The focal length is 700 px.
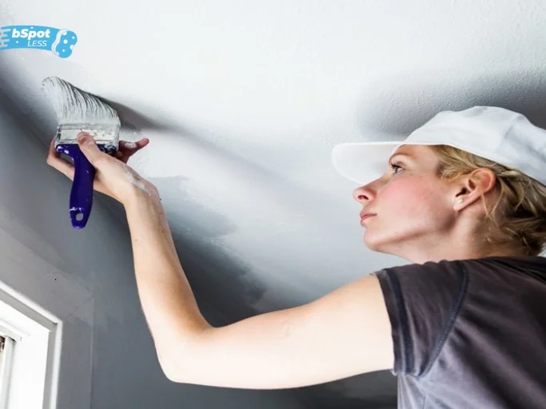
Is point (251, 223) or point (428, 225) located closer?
point (428, 225)

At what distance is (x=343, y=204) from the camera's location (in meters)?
1.51

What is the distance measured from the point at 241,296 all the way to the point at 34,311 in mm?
801

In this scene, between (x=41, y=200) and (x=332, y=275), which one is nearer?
(x=41, y=200)

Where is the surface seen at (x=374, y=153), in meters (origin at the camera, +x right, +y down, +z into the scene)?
(0.19, -0.09, 1.27)

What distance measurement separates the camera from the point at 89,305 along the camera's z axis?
136 centimetres

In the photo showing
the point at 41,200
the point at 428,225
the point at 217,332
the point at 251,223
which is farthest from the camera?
the point at 251,223

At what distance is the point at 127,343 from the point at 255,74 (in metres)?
0.68

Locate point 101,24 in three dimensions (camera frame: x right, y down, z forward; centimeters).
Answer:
(-26, -28, 107)

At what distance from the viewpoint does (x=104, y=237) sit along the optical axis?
1.49 metres

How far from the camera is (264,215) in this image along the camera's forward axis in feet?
5.07

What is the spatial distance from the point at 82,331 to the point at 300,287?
72 centimetres

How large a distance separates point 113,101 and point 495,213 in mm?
669

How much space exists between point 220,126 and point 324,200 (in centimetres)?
33

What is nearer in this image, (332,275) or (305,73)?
(305,73)

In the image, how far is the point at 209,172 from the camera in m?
1.40

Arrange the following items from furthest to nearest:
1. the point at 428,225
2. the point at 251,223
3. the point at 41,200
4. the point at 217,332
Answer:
the point at 251,223 → the point at 41,200 → the point at 428,225 → the point at 217,332

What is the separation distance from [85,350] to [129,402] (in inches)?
8.5

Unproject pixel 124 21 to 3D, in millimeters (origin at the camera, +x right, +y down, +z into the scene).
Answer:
(-227, -278, 1063)

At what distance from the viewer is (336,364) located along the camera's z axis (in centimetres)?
84

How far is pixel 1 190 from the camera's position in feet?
3.85

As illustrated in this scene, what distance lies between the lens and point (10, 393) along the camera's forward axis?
1.18 meters

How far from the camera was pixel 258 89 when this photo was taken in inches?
47.2
